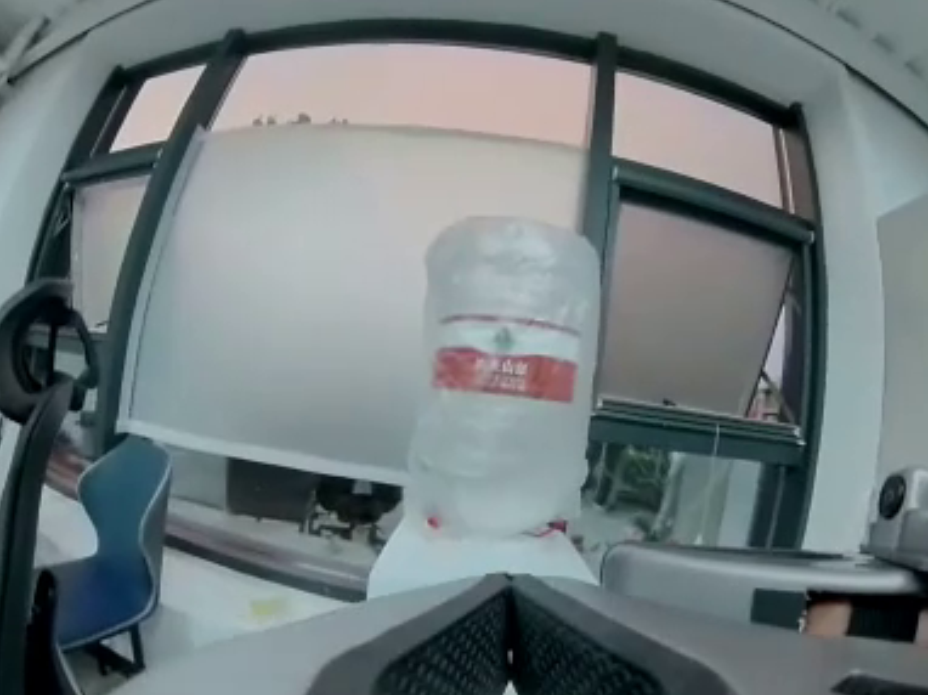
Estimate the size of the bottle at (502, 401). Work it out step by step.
Real size ~ 42.5 cm
Opposite edges: (492, 534), (517, 219)
Size in the image = sqrt((517 - 492)**2 + (534 - 219)**2) = 316 px
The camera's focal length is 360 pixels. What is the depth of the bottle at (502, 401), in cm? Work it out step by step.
Depth = focal length * real size / size in the image = 360 * 42.5 / 316 = 48.4 cm
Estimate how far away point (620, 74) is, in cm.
121.1
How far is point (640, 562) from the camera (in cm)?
10.5
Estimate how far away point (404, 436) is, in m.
1.141
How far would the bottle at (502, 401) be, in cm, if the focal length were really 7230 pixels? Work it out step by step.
Depth = focal length * real size / size in the image = 7230 * 42.5 / 316 = 972.4 cm
